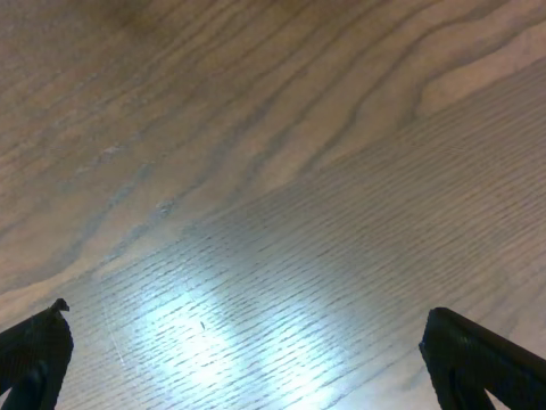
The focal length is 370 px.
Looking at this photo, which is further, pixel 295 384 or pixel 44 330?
pixel 295 384

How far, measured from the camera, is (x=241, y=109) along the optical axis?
8.32 inches

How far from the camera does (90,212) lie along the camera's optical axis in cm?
21.4

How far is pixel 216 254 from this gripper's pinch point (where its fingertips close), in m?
0.139

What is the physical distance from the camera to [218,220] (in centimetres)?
22.5

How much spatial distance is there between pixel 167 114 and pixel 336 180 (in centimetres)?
10.7

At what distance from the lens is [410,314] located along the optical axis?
26.0 centimetres

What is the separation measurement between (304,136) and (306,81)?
3.1 cm

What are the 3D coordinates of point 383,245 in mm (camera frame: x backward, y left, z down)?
(-244, -71, 26)

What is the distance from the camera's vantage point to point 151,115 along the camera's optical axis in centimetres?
20.5

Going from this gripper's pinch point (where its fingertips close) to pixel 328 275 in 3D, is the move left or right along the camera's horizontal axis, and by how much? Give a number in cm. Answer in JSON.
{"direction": "right", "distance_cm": 4.3}

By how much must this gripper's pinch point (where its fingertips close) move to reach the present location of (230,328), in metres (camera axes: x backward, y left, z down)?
(-0.150, 0.021, 0.048)

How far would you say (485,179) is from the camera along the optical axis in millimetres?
242

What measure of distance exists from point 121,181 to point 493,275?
25.0cm

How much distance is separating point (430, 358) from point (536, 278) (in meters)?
0.222

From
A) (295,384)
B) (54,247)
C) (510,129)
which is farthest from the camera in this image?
(295,384)

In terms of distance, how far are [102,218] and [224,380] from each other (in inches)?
5.46

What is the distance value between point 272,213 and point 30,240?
149 mm

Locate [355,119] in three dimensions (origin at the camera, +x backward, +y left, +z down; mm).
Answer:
(-221, -48, -51)

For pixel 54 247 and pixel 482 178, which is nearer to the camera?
pixel 54 247

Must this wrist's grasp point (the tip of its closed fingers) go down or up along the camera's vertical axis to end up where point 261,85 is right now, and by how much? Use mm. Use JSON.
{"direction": "up", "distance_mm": 102}

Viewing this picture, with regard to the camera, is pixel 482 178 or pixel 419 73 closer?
pixel 419 73

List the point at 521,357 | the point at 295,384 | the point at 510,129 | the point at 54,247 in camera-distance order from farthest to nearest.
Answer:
the point at 295,384 > the point at 510,129 > the point at 54,247 > the point at 521,357

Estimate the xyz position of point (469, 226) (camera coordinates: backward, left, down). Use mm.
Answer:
(-249, -127, 14)

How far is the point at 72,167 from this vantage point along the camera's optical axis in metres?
0.206

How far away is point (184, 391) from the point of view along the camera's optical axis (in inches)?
9.91

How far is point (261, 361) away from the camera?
0.254 m
